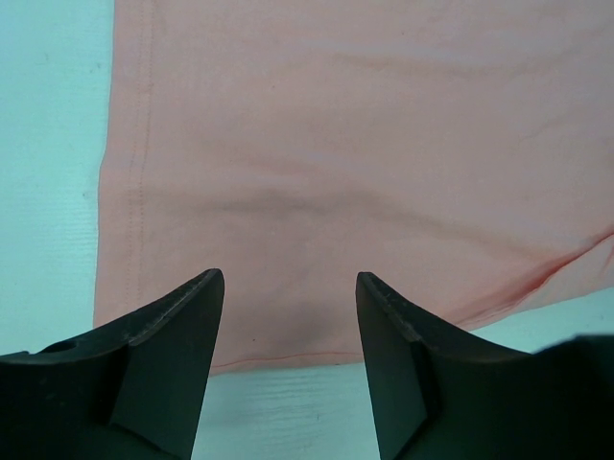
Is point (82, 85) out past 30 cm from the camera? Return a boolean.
false

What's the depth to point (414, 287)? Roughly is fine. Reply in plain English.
Looking through the camera, point (414, 287) is about 25 cm away.

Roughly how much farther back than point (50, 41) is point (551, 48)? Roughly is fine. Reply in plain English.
Depth-wise, point (551, 48) exceeds point (50, 41) by 7 cm.

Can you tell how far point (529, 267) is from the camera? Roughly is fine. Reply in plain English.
The estimated depth of point (529, 267) from the camera is 26 cm.

